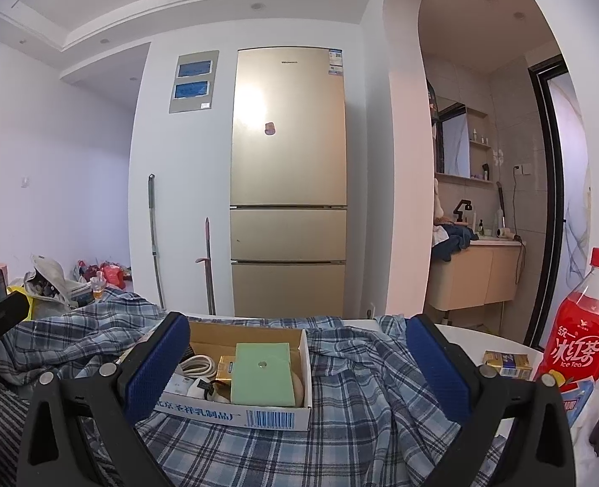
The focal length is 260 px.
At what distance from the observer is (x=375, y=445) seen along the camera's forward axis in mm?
191

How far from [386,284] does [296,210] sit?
620mm

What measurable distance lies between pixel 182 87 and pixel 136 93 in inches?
65.64

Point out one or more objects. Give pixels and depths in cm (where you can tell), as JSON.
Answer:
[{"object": "open cardboard box", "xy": [238, 415], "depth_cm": 21.8}, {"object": "white table", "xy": [486, 340], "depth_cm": 38.3}, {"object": "small gold packet", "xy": [507, 363]}, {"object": "blue plaid shirt", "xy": [351, 380], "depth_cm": 30.9}, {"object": "red iced-tea bottle", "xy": [582, 329]}]

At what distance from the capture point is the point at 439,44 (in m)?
1.351

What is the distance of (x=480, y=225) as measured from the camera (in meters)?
1.658

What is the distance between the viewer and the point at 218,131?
1.543 meters

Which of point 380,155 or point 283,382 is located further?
point 380,155

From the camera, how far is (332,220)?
1.137 m

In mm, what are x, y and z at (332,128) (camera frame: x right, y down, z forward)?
(152, -522, 1083)

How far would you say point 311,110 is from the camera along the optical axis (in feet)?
3.501

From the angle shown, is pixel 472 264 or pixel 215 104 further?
pixel 215 104

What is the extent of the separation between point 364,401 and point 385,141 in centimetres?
132.3

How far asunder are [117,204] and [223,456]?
11.890 ft

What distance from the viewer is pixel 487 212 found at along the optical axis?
1654mm

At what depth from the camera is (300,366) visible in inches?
13.92

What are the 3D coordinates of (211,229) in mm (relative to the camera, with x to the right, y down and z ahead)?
(-579, -89, 1629)

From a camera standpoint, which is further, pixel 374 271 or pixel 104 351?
pixel 374 271
